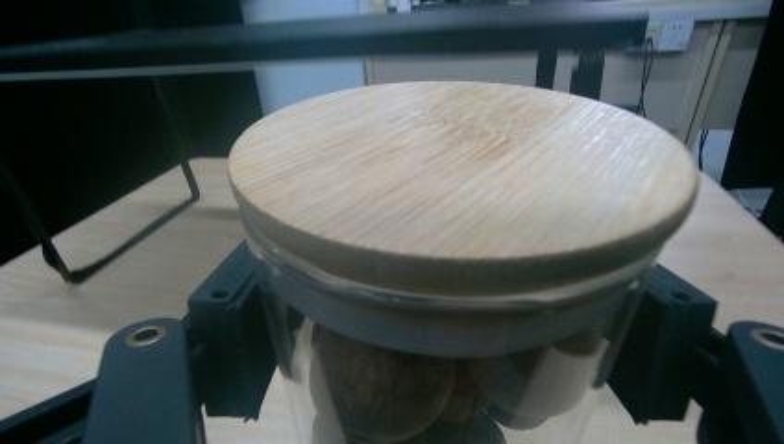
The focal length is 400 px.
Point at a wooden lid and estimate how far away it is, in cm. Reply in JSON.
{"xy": [442, 187], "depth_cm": 5.9}
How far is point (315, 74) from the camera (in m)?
1.660
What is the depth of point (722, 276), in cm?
34.5
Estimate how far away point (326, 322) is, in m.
0.058
